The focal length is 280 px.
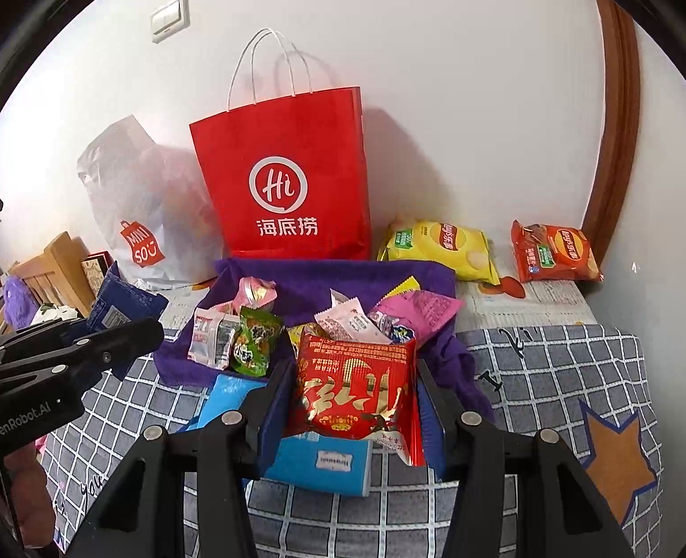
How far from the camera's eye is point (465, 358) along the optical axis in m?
0.252

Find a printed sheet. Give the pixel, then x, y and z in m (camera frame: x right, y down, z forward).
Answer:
[525,300], at (0.278, 0.029, 0.353)

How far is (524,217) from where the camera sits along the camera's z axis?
1.416 feet

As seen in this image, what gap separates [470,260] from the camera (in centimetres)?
38.5

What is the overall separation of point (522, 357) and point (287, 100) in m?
0.417

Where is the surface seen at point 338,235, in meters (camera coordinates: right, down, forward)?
(-0.006, -0.061, 0.383)

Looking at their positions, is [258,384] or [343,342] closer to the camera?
[343,342]

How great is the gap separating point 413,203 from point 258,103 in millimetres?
301

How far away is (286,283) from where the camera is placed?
419mm

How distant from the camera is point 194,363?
0.912ft

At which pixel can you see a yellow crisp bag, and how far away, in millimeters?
(449, 246), 403 millimeters

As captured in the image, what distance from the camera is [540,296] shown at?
0.357 meters

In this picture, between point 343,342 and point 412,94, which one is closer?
point 343,342

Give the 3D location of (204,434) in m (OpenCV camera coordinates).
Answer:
(-0.042, 0.046, 0.065)

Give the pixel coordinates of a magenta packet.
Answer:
(422, 309)

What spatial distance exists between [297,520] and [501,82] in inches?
24.22

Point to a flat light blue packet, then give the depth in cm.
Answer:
(319, 465), 17.0 cm

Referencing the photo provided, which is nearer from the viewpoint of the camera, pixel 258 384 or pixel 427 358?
pixel 258 384

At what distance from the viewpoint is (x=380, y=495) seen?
0.187 m

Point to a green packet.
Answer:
(252, 349)

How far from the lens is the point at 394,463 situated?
21.0 cm

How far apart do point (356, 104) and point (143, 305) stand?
11.41 inches

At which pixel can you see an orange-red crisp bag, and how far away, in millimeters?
[556,255], 371 millimeters
